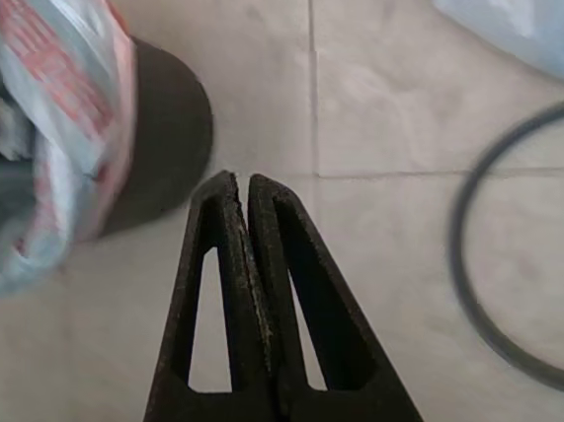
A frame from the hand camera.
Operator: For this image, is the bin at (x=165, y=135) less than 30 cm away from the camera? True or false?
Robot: False
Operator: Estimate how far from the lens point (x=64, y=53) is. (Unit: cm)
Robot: 40.8 cm
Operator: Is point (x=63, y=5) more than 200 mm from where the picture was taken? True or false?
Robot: True
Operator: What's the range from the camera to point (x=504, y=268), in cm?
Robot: 58.5 cm
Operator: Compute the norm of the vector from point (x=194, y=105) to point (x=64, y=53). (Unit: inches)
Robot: 8.7 in
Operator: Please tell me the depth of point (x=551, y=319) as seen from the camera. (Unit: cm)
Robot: 57.8 cm
